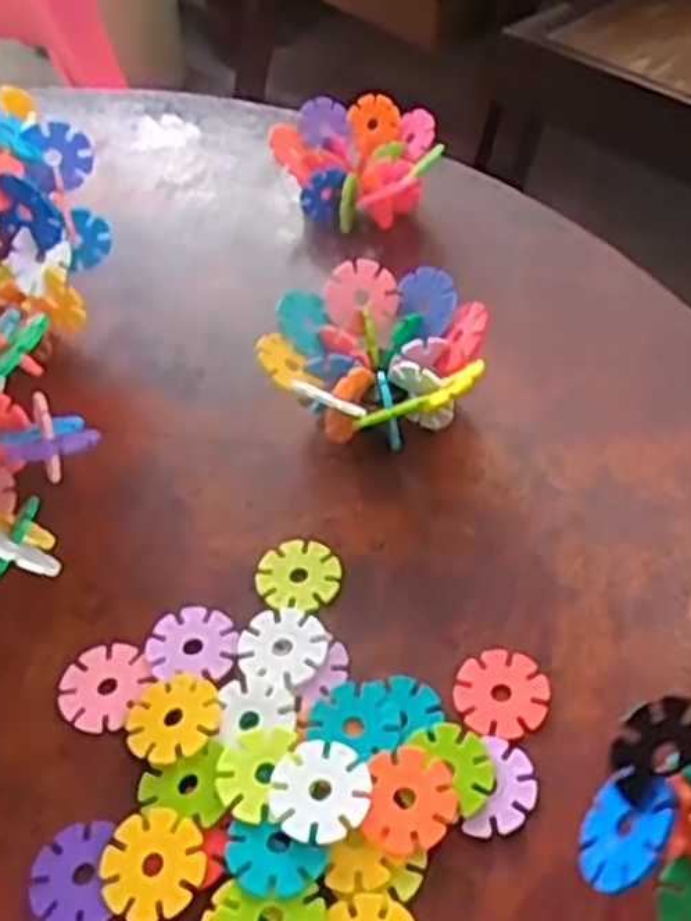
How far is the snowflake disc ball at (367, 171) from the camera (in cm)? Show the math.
Opposite edges: (268, 145), (444, 145)
Actual size ≈ 9.3 cm
Size in pixels = 444 − 268 = 176 px
Focal length ≈ 980 px
Distance from the camera = focal length × actual size ÷ size in pixels = 980 × 9.3 ÷ 176 = 51.8 cm
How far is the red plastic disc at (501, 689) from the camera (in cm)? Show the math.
Opposite edges: (451, 692), (551, 692)
Actual size ≈ 3.4 cm
Size in pixels = 551 − 451 = 100 px
Distance from the camera = focal length × actual size ÷ size in pixels = 980 × 3.4 ÷ 100 = 33.3 cm
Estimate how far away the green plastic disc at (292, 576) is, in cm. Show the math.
Opposite edges: (253, 577), (342, 576)
Actual size ≈ 3.3 cm
Size in pixels = √((342 − 253)² + (577 − 576)²) = 89 px
Distance from the camera = focal length × actual size ÷ size in pixels = 980 × 3.3 ÷ 89 = 36.3 cm
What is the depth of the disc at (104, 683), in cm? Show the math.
Opposite edges: (59, 681), (149, 681)
Actual size ≈ 3.1 cm
Size in pixels = 149 − 59 = 90 px
Distance from the camera = focal length × actual size ÷ size in pixels = 980 × 3.1 ÷ 90 = 33.8 cm
